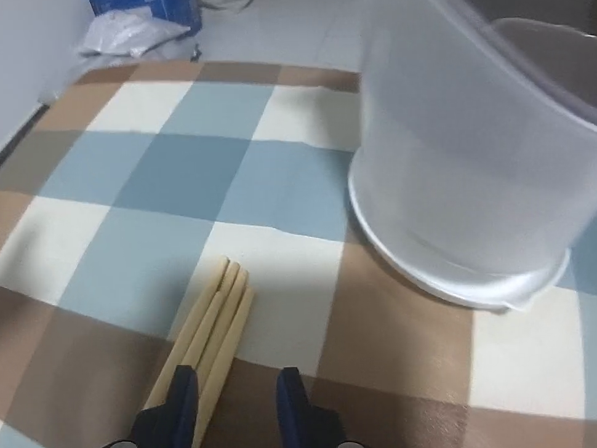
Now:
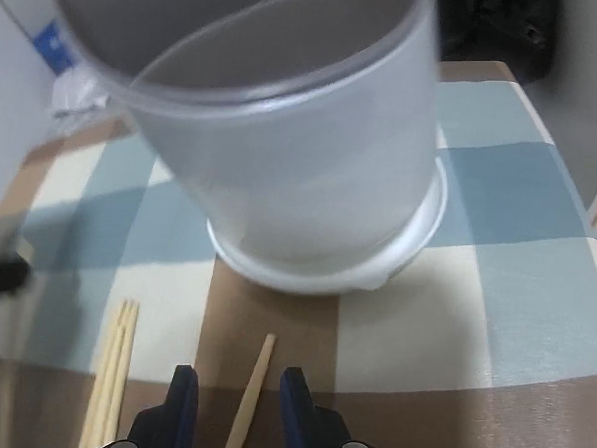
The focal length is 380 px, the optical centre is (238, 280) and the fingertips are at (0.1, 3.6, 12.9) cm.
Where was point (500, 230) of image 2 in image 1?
[593, 284]
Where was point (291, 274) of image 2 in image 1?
[436, 273]
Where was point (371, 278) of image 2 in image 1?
[504, 299]
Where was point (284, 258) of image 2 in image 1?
[442, 251]
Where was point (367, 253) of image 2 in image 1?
[509, 275]
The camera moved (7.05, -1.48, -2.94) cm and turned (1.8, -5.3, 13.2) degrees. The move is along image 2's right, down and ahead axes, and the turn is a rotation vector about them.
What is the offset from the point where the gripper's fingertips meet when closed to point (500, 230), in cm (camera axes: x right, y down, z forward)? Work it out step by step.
Match in image 1: (593, 284)
Lens distortion: too large to triangulate
Depth ≈ 14.4 cm
Right of the camera ≈ 12.1 cm
Down from the camera ≈ -2.3 cm
Offset = (right, down, depth) - fingertips = (12.1, -2.3, 14.4) - (0.1, 3.6, 12.9) = (12.0, -5.9, 1.5) cm
Between the fingers? no
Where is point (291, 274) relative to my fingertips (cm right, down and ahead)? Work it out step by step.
Match in image 1: (436, 273)
Lens distortion: too large to triangulate
Depth ≈ 15.6 cm
Right of the camera = (x - centre x) * depth / focal length = (291 - 238) * 15.6 / 380 = 2.2 cm
Down from the camera = (y - centre y) * depth / focal length = (274 - 280) * 15.6 / 380 = -0.2 cm
Offset = (right, down, depth) - fingertips = (2.2, -0.2, 15.6) - (0.1, 3.6, 12.9) = (2.1, -3.8, 2.7) cm
Between the fingers? no
